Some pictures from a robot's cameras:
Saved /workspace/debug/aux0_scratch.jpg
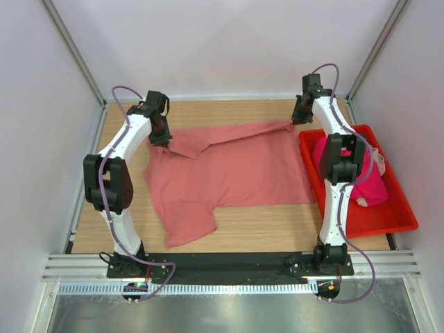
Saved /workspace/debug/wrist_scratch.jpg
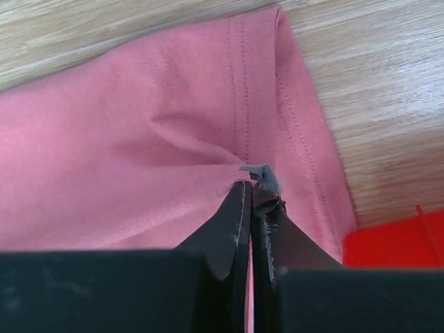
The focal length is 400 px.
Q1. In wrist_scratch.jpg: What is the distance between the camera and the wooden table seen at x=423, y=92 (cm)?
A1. 18.3

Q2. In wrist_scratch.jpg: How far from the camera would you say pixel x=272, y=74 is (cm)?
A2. 19.1

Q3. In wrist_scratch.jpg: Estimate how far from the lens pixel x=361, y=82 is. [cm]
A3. 18.8

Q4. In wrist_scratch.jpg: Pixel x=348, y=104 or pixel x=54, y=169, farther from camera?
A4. pixel x=54, y=169

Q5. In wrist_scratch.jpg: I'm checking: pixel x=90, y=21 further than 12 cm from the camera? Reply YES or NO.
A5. YES

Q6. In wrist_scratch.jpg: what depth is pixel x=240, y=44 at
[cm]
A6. 19.0

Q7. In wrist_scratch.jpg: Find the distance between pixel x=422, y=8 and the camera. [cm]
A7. 16.9

